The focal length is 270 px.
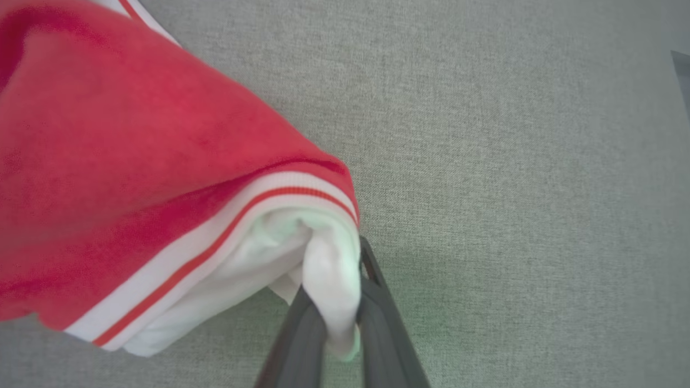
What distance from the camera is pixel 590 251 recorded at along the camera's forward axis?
5.88 inches

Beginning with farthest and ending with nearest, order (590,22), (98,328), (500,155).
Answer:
(590,22)
(500,155)
(98,328)

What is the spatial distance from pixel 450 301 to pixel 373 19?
0.16 m

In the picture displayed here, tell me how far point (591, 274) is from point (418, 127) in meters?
0.13

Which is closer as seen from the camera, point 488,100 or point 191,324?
point 191,324

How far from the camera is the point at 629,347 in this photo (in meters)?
0.14

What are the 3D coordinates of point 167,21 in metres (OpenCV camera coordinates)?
(-0.090, -0.088, 0.141)

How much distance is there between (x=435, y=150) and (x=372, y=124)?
36mm

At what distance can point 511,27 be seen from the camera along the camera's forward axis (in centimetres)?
18.1

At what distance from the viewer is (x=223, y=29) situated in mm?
145

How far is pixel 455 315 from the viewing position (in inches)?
5.07

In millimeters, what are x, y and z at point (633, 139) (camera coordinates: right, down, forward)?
(192, -37, 178)

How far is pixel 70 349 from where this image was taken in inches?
4.07

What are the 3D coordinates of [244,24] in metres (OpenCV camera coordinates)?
(-0.053, -0.088, 0.147)

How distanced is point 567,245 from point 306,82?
166 mm

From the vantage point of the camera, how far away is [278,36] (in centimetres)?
14.8

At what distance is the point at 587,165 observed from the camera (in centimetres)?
16.3

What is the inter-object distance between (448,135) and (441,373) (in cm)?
12.0

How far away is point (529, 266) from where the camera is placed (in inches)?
5.51

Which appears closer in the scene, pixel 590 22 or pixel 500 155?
pixel 500 155

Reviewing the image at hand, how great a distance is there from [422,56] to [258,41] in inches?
3.51

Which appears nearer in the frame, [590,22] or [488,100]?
[488,100]

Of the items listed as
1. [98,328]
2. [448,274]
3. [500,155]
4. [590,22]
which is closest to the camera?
[98,328]
